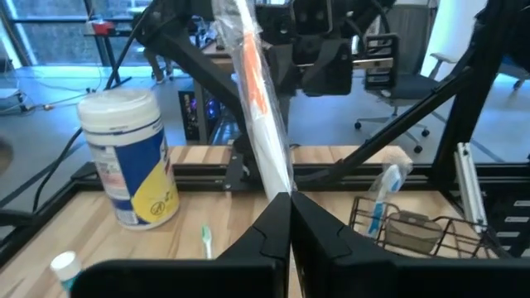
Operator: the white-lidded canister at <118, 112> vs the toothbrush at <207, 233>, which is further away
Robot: The toothbrush
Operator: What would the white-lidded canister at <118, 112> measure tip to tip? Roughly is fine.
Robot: About 0.22 m
